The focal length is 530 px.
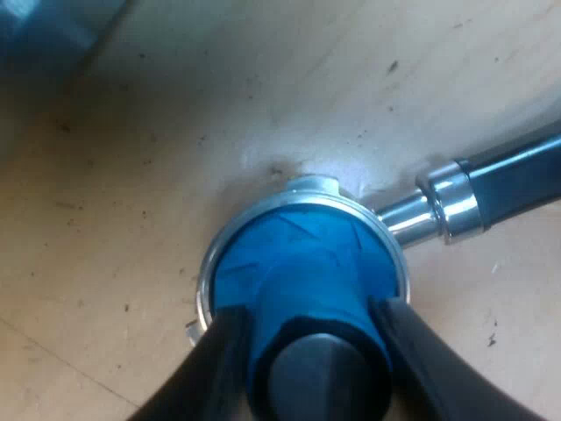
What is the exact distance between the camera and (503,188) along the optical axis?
6.71 inches

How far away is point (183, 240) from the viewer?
0.179 m

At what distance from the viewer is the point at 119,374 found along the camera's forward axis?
0.599ft

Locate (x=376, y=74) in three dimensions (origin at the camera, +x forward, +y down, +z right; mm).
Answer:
(179, -50, 30)

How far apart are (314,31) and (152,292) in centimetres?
10.2

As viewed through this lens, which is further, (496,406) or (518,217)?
(518,217)

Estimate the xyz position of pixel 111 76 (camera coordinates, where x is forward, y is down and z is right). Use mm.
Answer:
(170, -47, -56)

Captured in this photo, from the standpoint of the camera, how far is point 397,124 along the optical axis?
0.181 m

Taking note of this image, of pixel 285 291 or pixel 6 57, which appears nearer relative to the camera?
pixel 285 291

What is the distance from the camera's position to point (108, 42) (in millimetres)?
169

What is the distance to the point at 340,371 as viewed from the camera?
0.089 m

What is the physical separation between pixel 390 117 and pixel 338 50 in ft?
0.092

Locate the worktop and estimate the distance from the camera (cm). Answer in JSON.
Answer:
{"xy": [131, 175], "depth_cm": 17.5}

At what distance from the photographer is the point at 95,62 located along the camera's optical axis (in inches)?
6.66

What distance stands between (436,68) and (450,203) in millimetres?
47

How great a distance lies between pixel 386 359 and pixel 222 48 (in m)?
0.120

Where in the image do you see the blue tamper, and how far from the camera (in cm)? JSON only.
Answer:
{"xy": [298, 262], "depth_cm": 12.0}

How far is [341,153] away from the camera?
18.1 centimetres

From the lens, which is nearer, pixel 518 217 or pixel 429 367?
pixel 429 367
